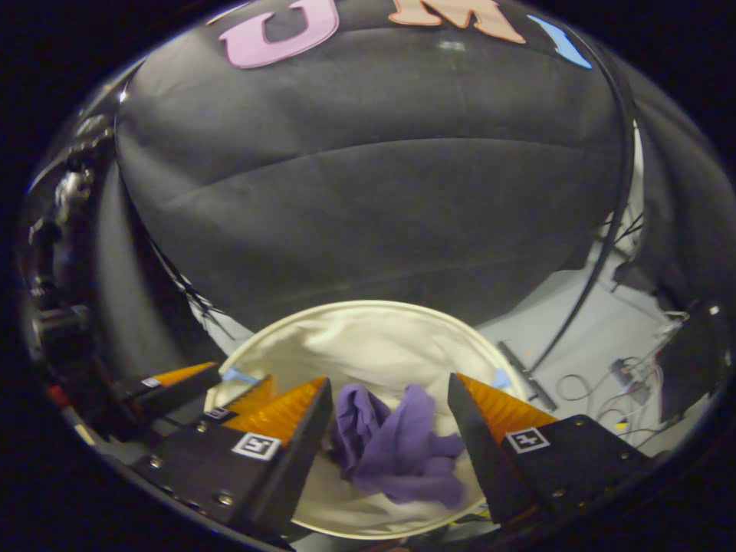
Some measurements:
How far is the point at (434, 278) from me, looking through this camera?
61.1 cm.
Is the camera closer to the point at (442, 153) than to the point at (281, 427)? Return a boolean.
False
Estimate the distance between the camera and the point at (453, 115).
35.4 cm.
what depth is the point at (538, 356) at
66.7 cm.
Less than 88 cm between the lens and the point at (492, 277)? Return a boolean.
True
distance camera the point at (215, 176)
39.9 cm.
